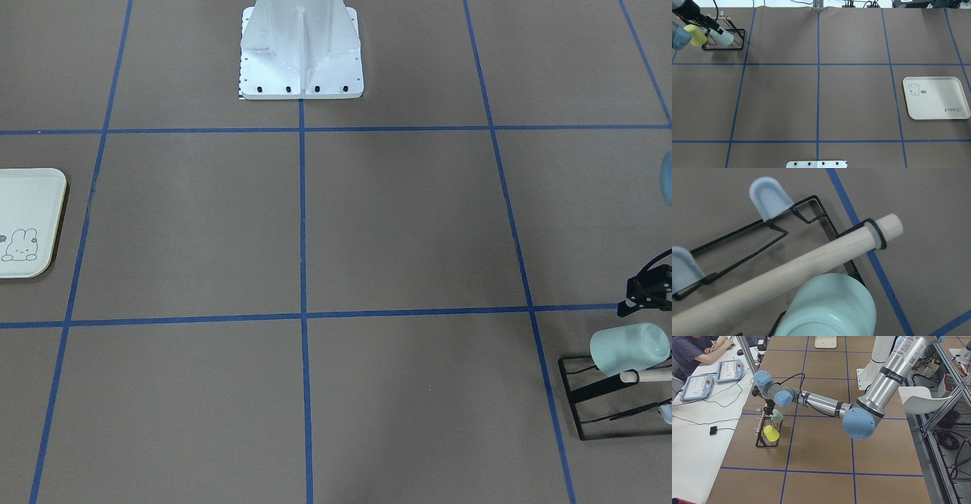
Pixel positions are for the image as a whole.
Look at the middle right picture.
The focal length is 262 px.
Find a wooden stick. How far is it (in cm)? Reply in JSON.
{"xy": [776, 278], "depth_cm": 13.5}
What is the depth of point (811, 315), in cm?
15.6
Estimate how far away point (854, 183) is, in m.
0.336
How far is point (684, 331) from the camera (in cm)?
12.7
